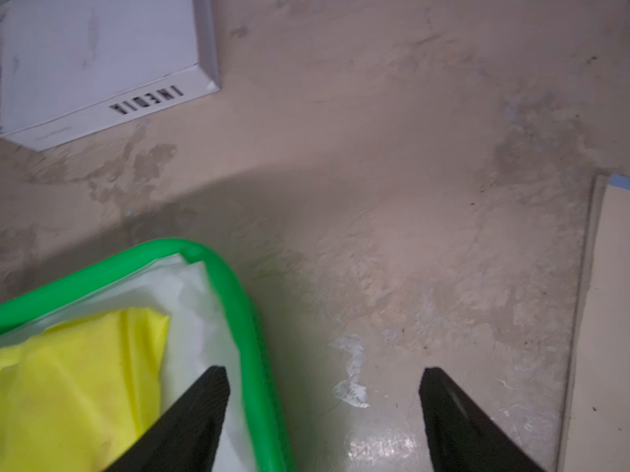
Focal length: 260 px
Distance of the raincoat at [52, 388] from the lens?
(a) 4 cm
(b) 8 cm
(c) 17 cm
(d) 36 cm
c
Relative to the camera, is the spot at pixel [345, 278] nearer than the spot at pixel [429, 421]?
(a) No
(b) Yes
a
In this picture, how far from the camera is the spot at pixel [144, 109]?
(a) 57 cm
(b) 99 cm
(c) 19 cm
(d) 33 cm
d
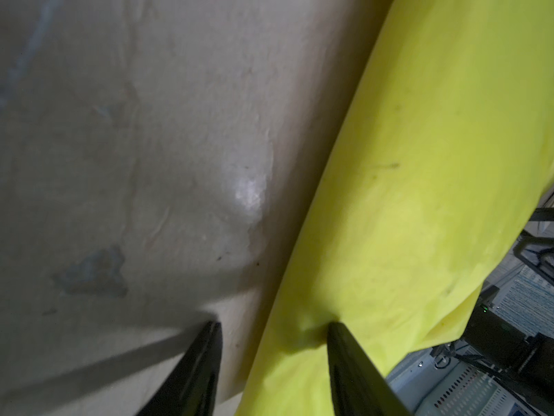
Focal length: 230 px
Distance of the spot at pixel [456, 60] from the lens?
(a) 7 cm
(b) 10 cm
a
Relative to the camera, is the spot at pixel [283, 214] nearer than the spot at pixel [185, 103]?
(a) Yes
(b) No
b
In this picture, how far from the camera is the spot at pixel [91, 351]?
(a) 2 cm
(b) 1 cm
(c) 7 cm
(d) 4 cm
c
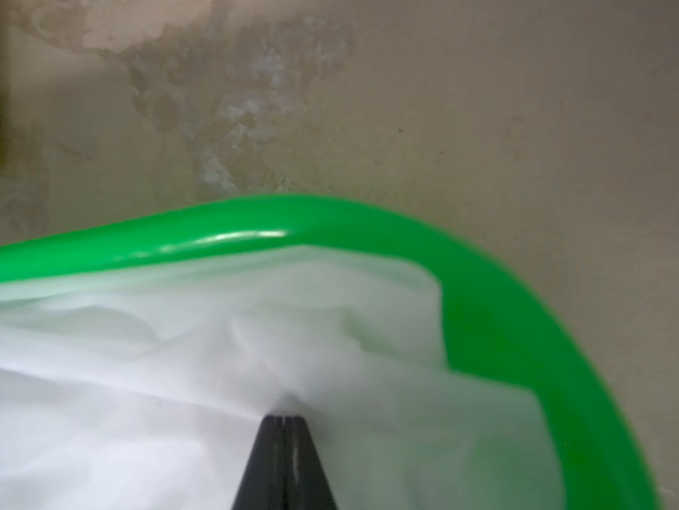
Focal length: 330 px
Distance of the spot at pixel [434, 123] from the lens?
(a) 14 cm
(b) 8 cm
a
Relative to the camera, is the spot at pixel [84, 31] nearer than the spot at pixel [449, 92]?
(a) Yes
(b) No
b
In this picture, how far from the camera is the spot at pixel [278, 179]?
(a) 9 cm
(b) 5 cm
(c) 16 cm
c
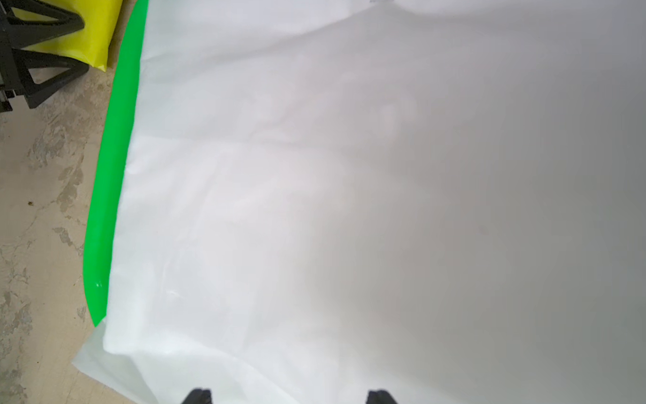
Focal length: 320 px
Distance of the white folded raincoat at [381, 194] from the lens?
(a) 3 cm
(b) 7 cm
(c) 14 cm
c
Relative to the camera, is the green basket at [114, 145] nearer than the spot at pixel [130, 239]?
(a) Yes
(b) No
b
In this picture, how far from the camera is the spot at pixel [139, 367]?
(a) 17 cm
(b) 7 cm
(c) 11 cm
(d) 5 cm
a
